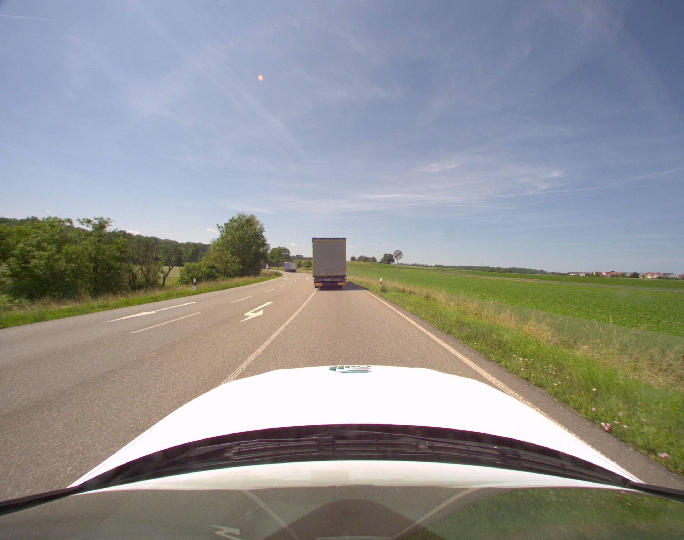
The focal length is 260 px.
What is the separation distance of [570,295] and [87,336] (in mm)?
50276

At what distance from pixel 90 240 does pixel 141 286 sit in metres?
6.25

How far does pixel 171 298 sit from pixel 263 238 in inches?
1807

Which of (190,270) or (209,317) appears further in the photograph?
(190,270)

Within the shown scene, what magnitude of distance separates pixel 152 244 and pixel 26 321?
17667mm

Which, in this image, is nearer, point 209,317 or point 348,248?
point 209,317

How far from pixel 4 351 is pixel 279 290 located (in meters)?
14.3

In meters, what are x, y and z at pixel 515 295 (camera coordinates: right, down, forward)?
(21.40, 3.45, 32.46)

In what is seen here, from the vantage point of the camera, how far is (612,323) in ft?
48.1

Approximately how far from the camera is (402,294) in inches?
568

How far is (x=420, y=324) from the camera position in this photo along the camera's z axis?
7.12 metres

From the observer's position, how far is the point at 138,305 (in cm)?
1190

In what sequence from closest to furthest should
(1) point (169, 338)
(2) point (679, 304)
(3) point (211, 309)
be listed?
1. (1) point (169, 338)
2. (3) point (211, 309)
3. (2) point (679, 304)

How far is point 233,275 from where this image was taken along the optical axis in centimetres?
4737

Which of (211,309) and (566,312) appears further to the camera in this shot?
(566,312)

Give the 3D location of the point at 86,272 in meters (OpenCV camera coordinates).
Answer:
(-17.11, 0.29, 16.79)

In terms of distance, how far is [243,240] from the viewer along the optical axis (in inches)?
2169

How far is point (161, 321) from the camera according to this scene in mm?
7886

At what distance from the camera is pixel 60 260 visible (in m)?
15.5

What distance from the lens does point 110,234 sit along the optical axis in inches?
856

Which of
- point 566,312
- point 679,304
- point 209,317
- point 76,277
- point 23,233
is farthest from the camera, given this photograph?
point 679,304

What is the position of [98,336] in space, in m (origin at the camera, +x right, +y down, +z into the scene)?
(-5.73, 1.56, 5.91)

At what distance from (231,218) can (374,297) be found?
154 feet
